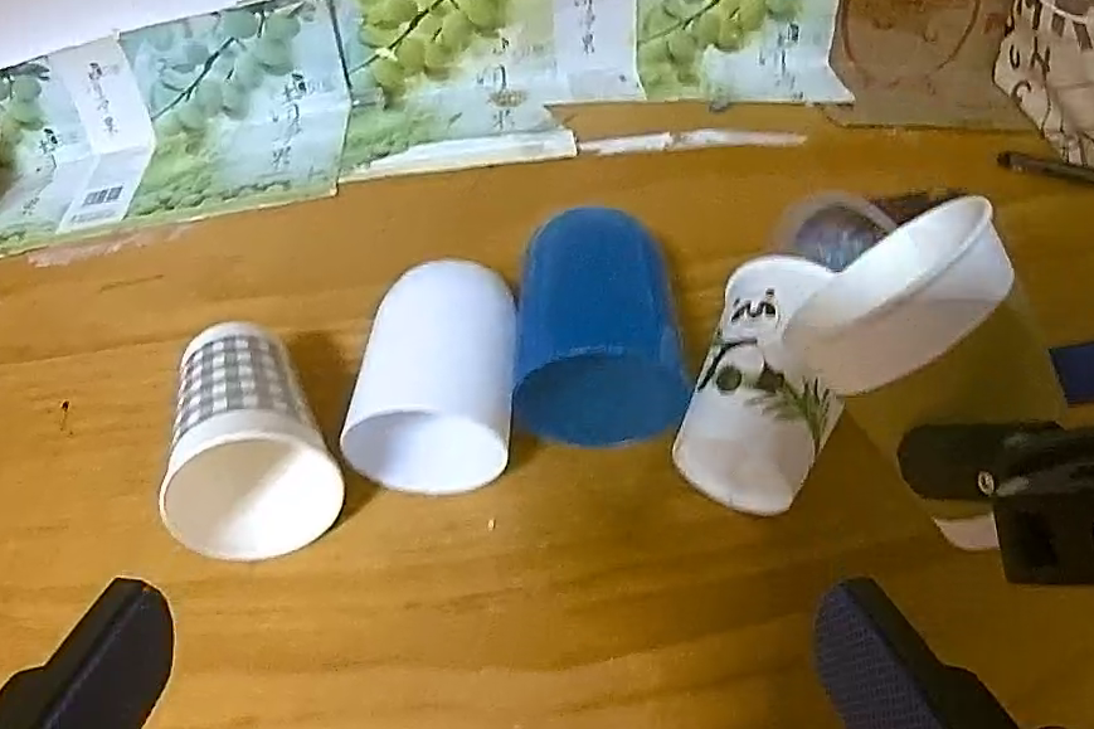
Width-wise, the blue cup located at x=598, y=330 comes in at 7cm.
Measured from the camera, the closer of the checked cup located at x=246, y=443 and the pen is the checked cup.
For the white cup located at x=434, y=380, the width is 6cm.
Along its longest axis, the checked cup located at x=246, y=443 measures 10cm.
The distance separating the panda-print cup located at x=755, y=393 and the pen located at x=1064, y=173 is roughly 38cm.
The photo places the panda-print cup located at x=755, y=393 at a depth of 27cm.
